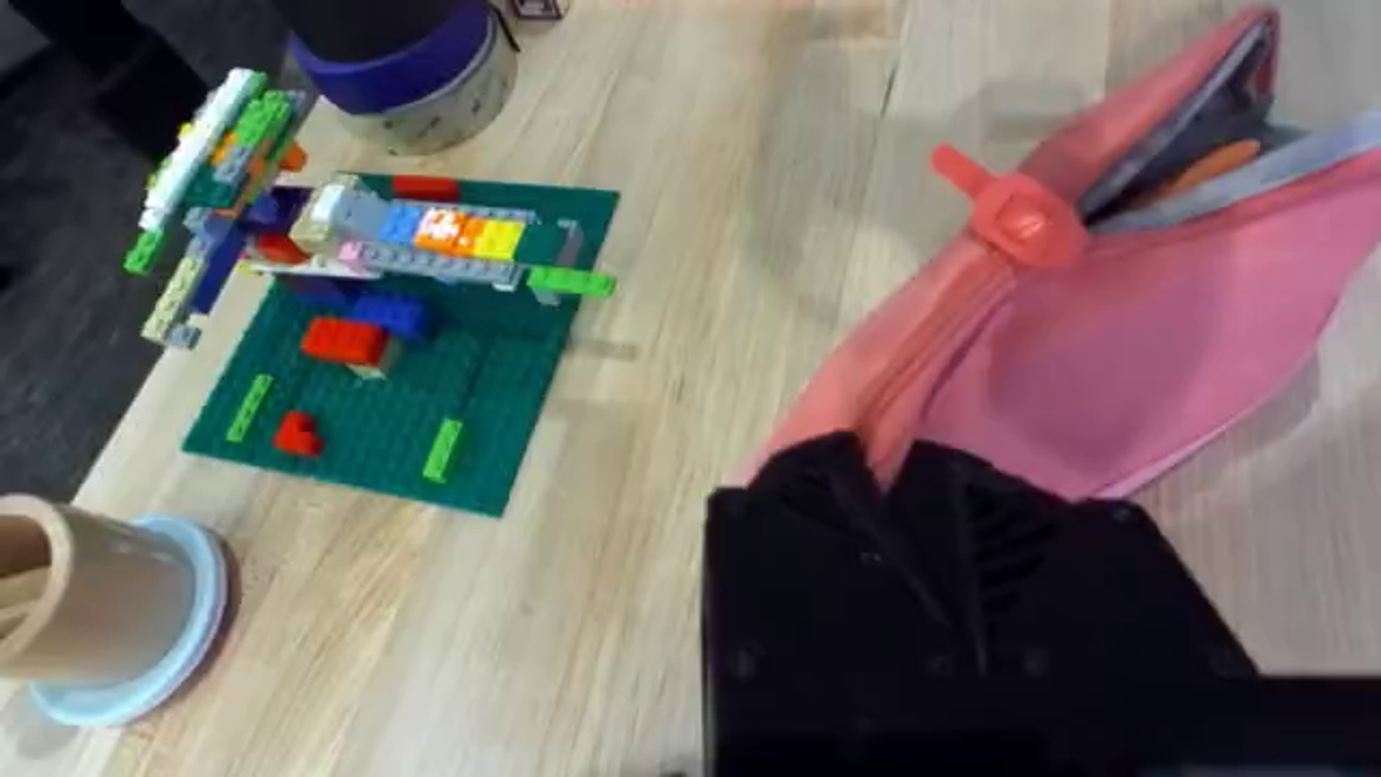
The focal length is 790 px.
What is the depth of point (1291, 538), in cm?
24.4
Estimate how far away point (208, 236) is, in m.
0.274
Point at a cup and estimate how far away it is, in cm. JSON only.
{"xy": [98, 616], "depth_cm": 26.1}
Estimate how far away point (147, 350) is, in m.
1.588
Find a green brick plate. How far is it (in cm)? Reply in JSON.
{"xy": [400, 346], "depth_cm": 34.1}
